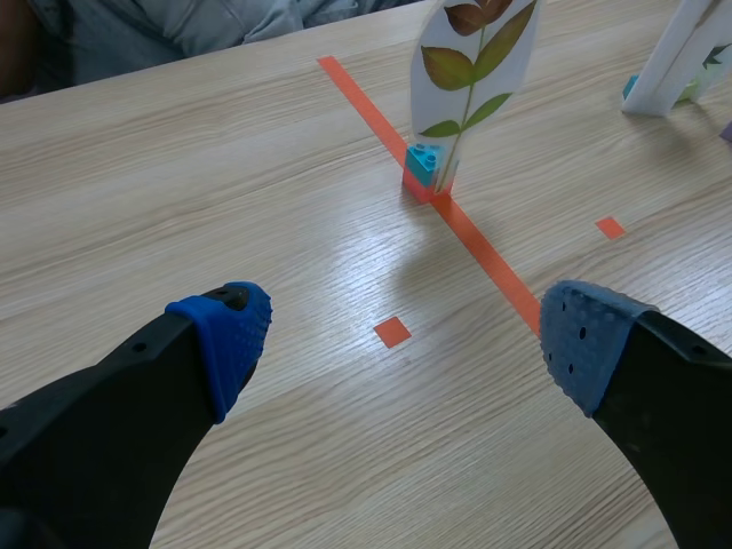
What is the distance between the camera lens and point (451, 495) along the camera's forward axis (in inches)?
10.43

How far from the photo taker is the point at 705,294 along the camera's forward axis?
34.7 centimetres

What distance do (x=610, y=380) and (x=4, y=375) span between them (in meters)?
0.35

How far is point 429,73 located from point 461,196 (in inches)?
5.11

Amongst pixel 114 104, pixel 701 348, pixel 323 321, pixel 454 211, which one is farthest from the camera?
pixel 114 104

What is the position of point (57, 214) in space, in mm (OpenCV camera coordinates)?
(-254, -56, 363)

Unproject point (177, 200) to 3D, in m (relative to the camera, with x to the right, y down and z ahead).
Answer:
(-0.160, -0.069, 0.374)

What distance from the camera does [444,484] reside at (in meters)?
0.27

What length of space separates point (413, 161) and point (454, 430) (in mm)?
212

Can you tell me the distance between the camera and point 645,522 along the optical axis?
0.856 ft

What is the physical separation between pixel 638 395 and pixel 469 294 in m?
0.25

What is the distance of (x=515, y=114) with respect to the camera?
1.470ft

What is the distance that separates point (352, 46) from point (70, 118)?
29.6 centimetres

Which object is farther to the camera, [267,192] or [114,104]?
[114,104]

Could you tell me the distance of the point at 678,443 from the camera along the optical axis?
0.268 feet

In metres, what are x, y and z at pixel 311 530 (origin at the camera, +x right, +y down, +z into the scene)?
(-0.033, 0.140, 0.253)

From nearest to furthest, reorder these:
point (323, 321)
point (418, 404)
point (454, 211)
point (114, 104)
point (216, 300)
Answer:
point (216, 300) → point (418, 404) → point (323, 321) → point (454, 211) → point (114, 104)

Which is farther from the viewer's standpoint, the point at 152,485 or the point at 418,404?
the point at 418,404

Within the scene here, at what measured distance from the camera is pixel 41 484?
0.06m

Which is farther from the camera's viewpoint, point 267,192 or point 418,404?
point 267,192

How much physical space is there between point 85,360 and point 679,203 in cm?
49.4

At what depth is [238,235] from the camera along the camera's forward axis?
35.8 centimetres

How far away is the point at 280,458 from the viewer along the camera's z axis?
27.2 cm
